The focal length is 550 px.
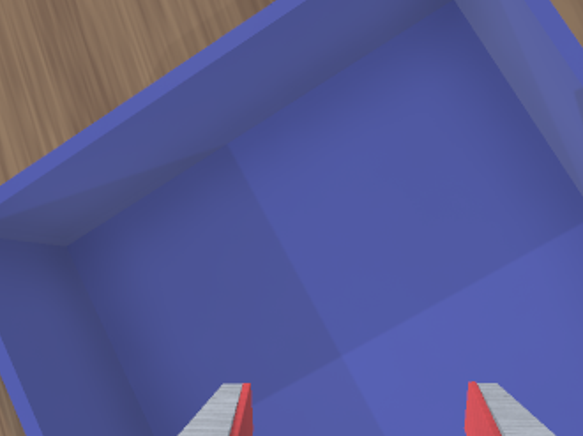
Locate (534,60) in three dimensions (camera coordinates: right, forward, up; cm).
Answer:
(10.0, 22.2, 6.5)

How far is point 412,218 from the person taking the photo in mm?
273

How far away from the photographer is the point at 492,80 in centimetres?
27.1

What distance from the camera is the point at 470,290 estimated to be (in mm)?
260

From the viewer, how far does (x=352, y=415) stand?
268 mm

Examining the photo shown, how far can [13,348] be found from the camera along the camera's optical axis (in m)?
0.246

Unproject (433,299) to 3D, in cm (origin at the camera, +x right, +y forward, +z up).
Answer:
(7.1, 26.5, -4.0)

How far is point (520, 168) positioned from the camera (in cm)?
26.2

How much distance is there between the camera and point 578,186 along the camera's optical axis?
250 mm

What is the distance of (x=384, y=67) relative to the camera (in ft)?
0.944

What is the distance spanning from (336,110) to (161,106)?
0.093 meters
